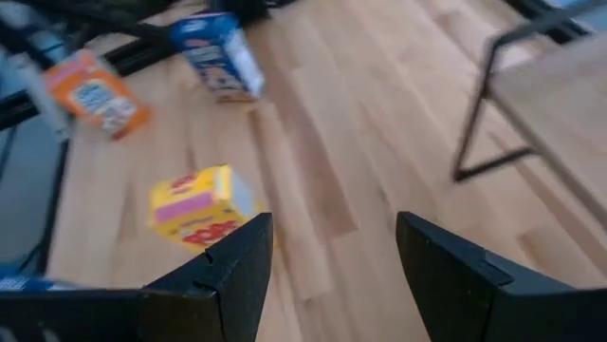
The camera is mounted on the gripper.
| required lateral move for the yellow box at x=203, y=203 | Left. |
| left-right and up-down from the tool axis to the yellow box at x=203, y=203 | 3.8 in to the left, then 2.2 in down. |
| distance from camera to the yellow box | 9.8 in. |
